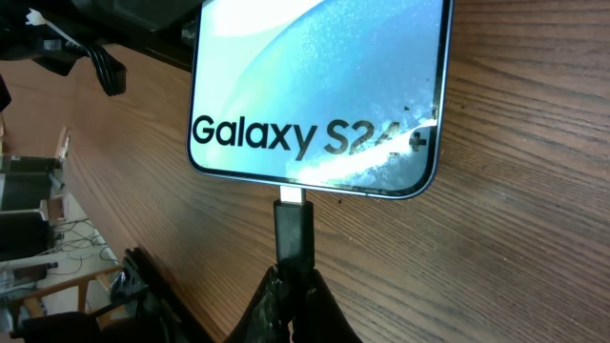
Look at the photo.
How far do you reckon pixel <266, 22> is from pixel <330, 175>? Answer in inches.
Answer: About 1.8 in.
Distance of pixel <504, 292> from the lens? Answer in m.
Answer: 0.197 m.
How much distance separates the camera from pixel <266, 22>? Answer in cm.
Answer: About 8.5 cm from the camera.
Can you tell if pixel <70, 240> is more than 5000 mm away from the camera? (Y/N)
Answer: N.
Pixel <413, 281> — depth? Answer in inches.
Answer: About 9.2 in from the camera.
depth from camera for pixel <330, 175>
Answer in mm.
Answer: Roughly 80 mm.
